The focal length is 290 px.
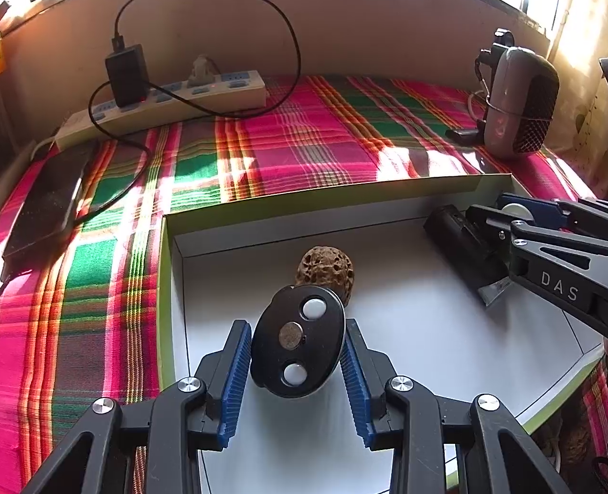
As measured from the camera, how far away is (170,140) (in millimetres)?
252

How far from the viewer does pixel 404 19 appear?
34.0 centimetres

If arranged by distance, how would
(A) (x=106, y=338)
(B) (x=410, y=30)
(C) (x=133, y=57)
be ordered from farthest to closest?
(B) (x=410, y=30) > (C) (x=133, y=57) > (A) (x=106, y=338)

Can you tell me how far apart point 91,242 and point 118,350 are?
0.287 feet

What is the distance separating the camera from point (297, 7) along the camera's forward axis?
306 mm

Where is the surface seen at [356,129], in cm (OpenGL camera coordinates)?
(5.2, 11.6, -27.3)

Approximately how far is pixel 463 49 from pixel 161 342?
600 millimetres

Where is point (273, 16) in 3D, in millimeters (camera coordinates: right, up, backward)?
(-38, 316, -310)

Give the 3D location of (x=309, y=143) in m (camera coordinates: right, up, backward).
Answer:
(0.005, 0.091, -0.249)

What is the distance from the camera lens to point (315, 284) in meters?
0.12

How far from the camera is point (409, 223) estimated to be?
18.5 centimetres

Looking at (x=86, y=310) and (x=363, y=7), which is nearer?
(x=86, y=310)

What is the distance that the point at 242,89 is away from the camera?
10.87 inches

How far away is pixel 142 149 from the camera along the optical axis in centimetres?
24.3

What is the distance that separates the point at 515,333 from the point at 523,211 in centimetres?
7.7

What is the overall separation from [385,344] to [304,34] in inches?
16.14

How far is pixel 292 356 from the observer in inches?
4.11

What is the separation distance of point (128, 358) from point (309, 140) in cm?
22.1

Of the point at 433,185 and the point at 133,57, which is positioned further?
the point at 133,57

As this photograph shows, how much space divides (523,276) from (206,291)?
0.15m

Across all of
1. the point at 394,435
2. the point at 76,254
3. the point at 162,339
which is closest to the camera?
the point at 394,435

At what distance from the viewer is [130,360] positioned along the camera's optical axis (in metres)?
0.12

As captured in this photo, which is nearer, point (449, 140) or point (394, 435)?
point (394, 435)
